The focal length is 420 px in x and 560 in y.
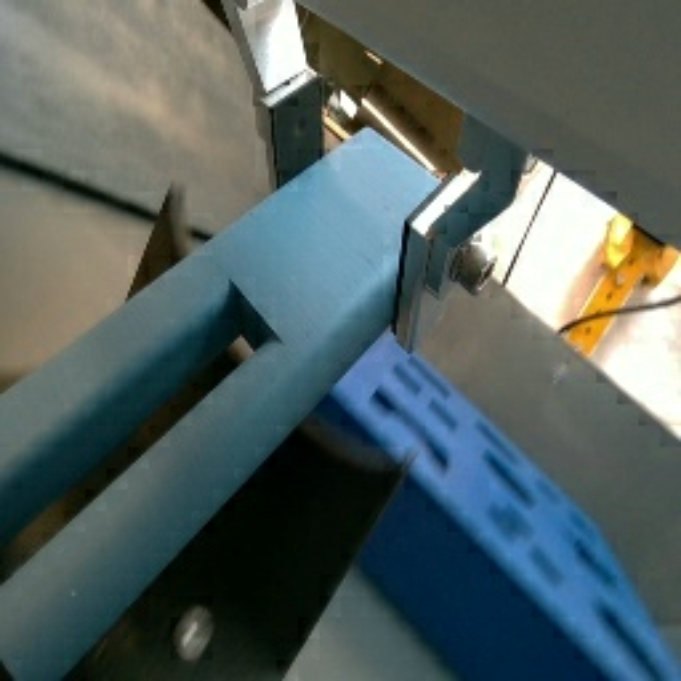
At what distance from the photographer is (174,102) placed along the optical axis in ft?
1.31

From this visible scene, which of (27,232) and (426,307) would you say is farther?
(27,232)

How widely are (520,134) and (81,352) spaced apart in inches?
4.09

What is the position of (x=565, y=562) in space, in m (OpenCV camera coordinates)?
(0.135, 0.097, 0.239)

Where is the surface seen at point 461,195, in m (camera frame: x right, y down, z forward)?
(0.031, -0.027, 0.101)

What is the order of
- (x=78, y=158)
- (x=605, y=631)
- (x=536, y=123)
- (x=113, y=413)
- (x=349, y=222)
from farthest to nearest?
(x=78, y=158) → (x=605, y=631) → (x=349, y=222) → (x=113, y=413) → (x=536, y=123)

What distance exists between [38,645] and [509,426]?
1.636 ft

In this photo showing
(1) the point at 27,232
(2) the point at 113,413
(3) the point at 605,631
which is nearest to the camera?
(2) the point at 113,413

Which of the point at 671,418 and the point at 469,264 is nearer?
the point at 469,264

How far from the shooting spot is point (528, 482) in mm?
322

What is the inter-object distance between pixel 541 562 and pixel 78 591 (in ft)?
0.72

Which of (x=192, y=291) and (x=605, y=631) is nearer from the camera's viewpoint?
(x=192, y=291)

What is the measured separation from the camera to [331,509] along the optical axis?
4.96 inches

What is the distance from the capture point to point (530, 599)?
182 millimetres

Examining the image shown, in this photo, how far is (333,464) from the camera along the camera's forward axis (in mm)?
126

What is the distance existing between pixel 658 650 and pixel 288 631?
23.0 centimetres

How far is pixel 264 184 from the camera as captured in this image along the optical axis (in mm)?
522

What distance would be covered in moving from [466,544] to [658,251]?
0.48m

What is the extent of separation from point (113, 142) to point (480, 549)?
1.122ft

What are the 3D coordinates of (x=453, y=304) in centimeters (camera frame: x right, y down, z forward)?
(15.8, -3.5, 54.1)

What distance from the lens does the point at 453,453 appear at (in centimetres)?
24.9

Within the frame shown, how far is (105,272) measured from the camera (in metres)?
0.25

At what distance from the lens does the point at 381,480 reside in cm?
12.0
